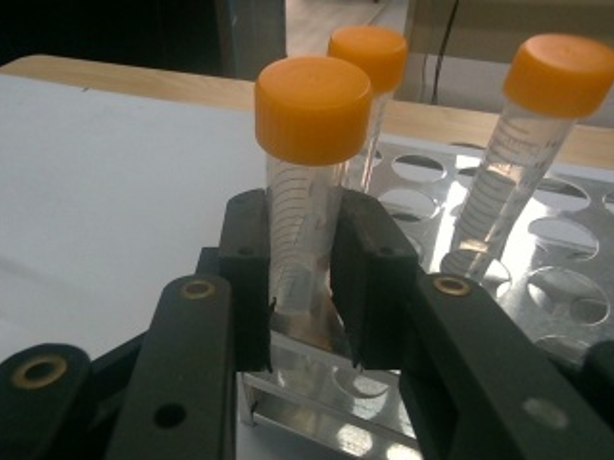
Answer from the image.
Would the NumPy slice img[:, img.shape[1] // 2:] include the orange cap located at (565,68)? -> yes
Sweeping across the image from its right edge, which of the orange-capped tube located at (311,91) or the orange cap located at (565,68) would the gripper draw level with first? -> the orange cap
